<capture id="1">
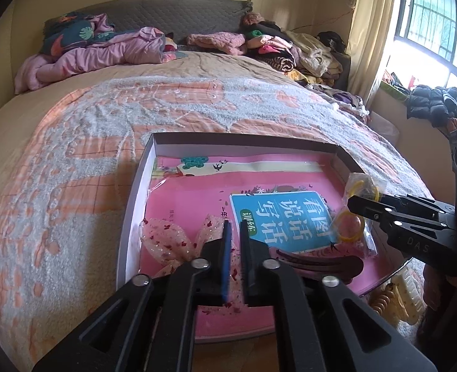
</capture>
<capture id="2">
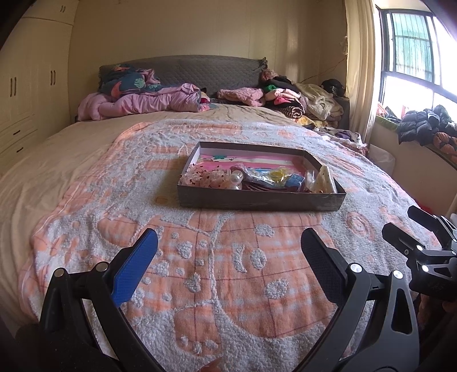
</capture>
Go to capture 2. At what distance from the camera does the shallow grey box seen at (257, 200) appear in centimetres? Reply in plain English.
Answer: The depth is 26.9 centimeters.
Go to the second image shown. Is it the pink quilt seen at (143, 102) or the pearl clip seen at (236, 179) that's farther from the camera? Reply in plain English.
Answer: That's the pink quilt.
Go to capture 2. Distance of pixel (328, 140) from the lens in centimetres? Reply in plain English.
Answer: The camera is 75.8 centimeters from pixel (328, 140).
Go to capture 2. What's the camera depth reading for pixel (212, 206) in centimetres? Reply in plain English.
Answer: 27.5 centimeters or so.
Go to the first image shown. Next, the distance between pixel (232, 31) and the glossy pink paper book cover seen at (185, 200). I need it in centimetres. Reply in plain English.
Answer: Looks like 189.2 centimeters.
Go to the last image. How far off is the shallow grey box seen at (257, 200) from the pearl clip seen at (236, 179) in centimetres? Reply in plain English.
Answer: Best guess: 4.9 centimeters.
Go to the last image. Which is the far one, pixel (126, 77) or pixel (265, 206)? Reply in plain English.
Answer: It would be pixel (126, 77).
